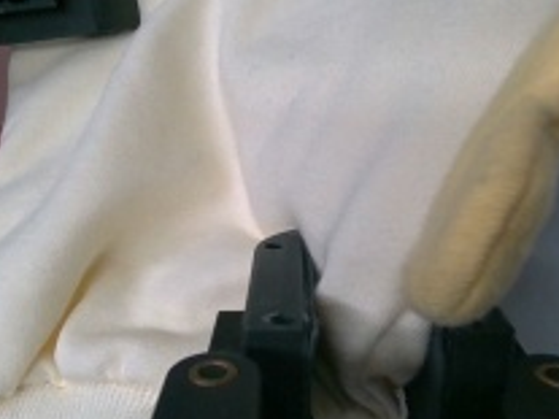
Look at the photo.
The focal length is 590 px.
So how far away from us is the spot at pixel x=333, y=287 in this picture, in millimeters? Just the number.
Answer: 86
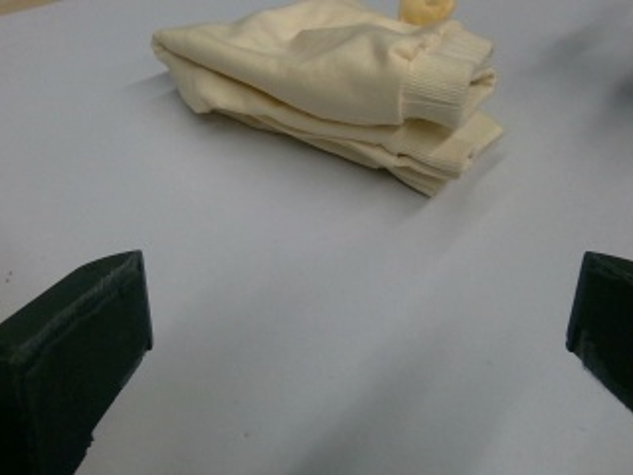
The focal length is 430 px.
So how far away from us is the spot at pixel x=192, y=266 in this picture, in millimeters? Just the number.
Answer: 204
